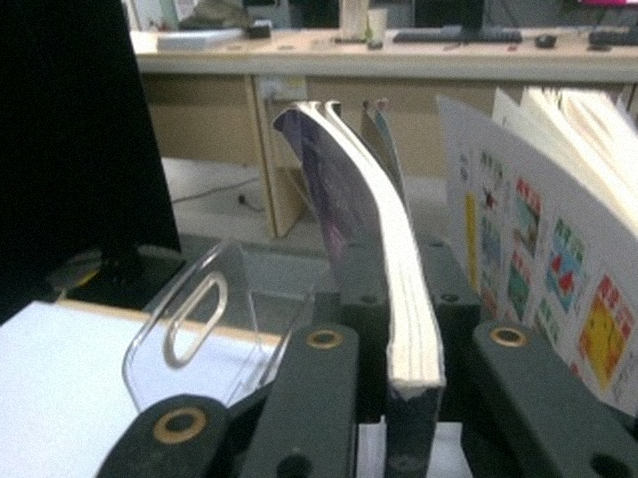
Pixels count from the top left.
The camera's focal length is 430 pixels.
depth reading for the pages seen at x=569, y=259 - 13.9 centimetres
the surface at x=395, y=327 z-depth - 7.3 centimetres
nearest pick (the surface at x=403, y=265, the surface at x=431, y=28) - The surface at x=403, y=265
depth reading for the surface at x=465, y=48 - 135.4 centimetres
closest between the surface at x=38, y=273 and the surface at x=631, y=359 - The surface at x=631, y=359
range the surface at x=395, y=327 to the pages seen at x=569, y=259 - 9.8 centimetres
